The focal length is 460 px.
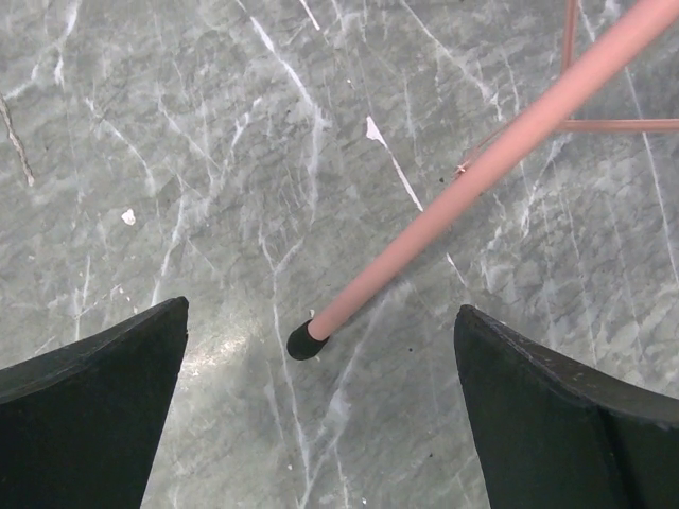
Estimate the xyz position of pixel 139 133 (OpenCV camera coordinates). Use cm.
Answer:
(-13.7, -8.3, 31.2)

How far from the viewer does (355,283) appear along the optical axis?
0.236 meters

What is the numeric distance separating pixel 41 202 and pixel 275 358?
0.602 ft

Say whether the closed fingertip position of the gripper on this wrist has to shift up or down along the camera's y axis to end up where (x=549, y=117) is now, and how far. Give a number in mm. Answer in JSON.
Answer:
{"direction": "up", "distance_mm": 68}

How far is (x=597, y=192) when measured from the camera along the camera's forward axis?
338mm

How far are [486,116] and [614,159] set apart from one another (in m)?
0.104

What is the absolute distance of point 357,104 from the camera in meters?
0.333

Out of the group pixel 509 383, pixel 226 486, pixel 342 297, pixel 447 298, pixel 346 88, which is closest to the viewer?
pixel 509 383

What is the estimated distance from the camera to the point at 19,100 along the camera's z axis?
30.8cm

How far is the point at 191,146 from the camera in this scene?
31.4 cm

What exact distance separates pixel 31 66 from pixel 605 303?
433mm

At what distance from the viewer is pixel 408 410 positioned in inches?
11.52

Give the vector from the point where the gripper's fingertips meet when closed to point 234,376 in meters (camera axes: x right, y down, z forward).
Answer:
(-0.059, 0.058, 0.137)

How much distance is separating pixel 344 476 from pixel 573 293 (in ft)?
0.653

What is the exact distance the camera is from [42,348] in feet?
0.912

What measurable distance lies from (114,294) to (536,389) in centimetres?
27.1

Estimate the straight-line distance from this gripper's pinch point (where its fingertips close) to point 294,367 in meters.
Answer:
0.153

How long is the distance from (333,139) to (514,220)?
5.54 inches

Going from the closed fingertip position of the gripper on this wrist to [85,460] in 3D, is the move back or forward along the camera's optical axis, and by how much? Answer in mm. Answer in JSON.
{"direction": "back", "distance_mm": 59}

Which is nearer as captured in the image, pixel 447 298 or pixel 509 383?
pixel 509 383

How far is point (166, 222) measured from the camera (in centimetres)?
30.1

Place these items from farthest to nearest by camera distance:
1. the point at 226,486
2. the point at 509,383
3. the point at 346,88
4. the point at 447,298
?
the point at 346,88 → the point at 447,298 → the point at 226,486 → the point at 509,383

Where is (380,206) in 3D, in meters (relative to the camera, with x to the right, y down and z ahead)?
(0.028, -0.033, 0.319)

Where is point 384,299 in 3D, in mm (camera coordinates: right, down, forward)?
(30, 30, 306)

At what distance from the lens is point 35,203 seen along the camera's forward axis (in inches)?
11.63

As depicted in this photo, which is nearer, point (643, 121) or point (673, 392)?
point (673, 392)

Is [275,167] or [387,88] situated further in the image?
[387,88]
